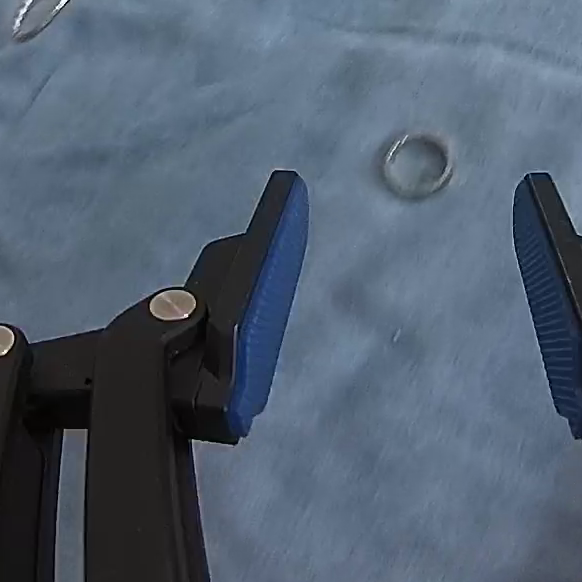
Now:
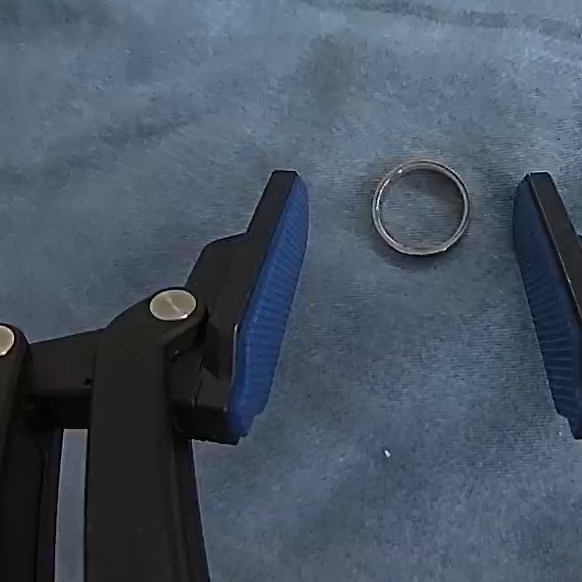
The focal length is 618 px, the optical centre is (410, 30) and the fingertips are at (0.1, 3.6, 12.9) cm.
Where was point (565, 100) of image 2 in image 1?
[520, 90]
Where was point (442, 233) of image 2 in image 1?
[433, 178]
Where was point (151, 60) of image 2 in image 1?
[216, 66]
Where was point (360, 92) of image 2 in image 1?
[377, 87]
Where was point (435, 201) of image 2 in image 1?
[428, 158]
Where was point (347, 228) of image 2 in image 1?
[365, 180]
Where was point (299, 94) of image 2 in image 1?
[333, 90]
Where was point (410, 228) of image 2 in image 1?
[411, 176]
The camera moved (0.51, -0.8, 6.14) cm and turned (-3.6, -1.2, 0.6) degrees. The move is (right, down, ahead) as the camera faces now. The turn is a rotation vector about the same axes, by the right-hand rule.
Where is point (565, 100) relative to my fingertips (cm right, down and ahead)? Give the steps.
Same point in image 1: (520, 90)
Lens distortion: small
Without the rotation = (520, 90) rotated by (3.6, 1.2, -0.6) degrees = (533, 50)
Parallax in y = 50 - 100 = -50 px
Pixels from centre = 50 - 30 = 20 px
Depth = (focal length · move down - pixels from centre · move ahead) / parallax = (618 · (-0.8) - 20 · 6.14) / (-50) = (-494.4 - 122.8) / (-50) = -617.2 / (-50) = 12.3 cm
Right of the camera = (x - centre x) · depth / focal length = (565 - 410) · 12.3 / 618 = 3.1 cm
Down from the camera = (y - centre y) · depth / focal length = (100 - 30) · 12.3 / 618 = 1.4 cm
From the fingertips = (right, down, depth) - fingertips = (3.1, 1.4, 12.3) - (0.1, 3.6, 12.9) = (3.0, -2.2, -0.6) cm
If I closed now, would that point be between the fingertips? no
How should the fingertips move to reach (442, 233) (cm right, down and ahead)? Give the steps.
Same point in image 1: (433, 178)
Lens distortion: small
Without the rotation = (433, 178) rotated by (3.6, 1.2, -0.6) degrees = (447, 137)
Parallax in y = 137 - 233 = -96 px
Pixels from centre = 137 - 30 = 107 px
Depth = (focal length · move down - pixels from centre · move ahead) / parallax = (618 · (-0.8) - 107 · 6.14) / (-96) = (-494.4 - 656.98) / (-96) = -1151.38 / (-96) = 12.0 cm
Right of the camera ≈ 0.6 cm
Down from the camera ≈ 4.1 cm
From the fingertips = (right, down, depth) - fingertips = (0.6, 4.1, 12.0) - (0.1, 3.6, 12.9) = (0.5, 0.5, -0.9) cm
If I closed now, would that point be between the fingertips? yes
